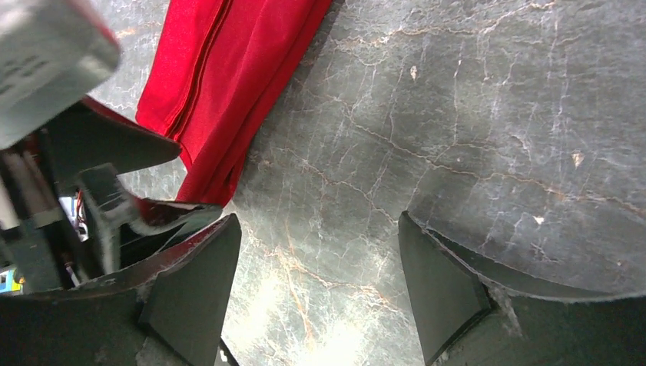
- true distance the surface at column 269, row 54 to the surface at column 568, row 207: 15.8 centimetres.
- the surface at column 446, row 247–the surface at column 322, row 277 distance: 9.8 centimetres.
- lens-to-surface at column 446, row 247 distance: 10.4 centimetres.
